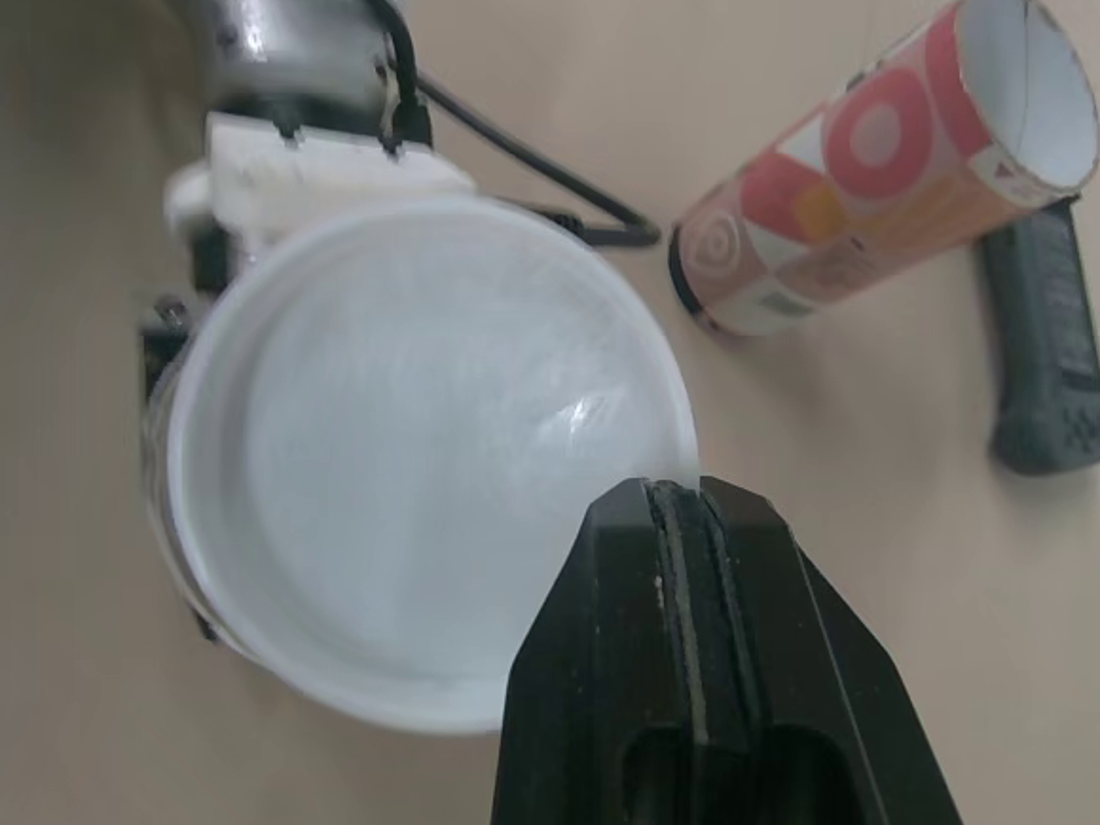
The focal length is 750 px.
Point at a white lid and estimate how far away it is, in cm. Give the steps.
Position in the image: (410, 403)
Edge pixels: (250, 646), (578, 243)
Size in pixels = √((578 − 250)² + (646 − 243)²) = 520 px
Real size ≈ 7.1 cm
Distance = focal length × real size / size in pixels = 750 × 7.1 / 520 = 10.2 cm
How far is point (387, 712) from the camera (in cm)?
10.1
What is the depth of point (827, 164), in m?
0.238
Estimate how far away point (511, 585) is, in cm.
11.2
